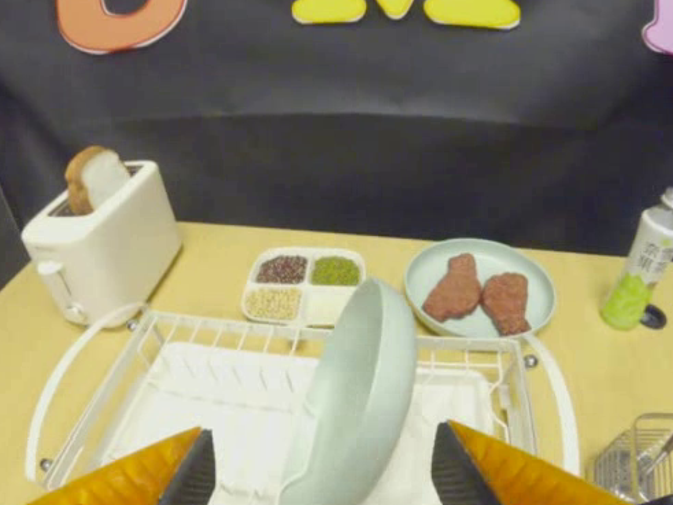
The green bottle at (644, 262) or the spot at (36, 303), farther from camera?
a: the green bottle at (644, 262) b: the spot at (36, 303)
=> b
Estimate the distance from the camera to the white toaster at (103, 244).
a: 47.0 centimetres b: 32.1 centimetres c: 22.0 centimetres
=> a
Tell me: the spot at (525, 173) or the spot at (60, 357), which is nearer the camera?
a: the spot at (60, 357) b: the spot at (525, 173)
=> a
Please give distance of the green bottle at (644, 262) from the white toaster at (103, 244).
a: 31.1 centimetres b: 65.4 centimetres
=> b
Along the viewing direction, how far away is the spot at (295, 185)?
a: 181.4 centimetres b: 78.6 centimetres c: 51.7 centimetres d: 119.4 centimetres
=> b
